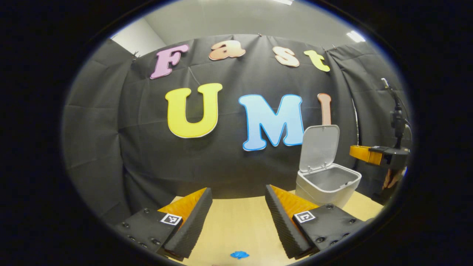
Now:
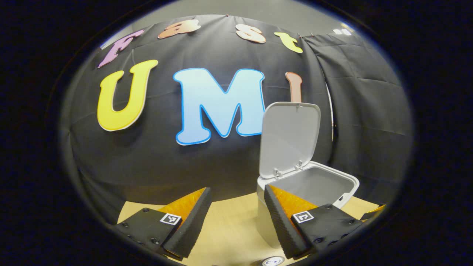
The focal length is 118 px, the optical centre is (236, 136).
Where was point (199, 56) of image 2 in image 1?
[253, 82]
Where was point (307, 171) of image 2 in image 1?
[329, 170]
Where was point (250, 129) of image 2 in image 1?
[293, 141]
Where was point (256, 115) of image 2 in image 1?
[297, 131]
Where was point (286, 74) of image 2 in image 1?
[318, 95]
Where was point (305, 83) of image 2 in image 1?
[334, 100]
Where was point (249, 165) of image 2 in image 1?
[290, 167]
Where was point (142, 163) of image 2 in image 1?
[210, 163]
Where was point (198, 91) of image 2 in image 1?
[257, 113]
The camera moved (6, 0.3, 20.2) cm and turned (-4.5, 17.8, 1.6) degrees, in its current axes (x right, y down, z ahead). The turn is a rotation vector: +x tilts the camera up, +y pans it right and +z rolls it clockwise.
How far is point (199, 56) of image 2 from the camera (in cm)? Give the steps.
In image 1: (253, 82)
Lens distortion: too large to triangulate
Depth by eye ≈ 36.6 cm
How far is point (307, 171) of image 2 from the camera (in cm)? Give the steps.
In image 1: (329, 170)
Lens distortion: too large to triangulate
Depth by eye ≈ 28.7 cm
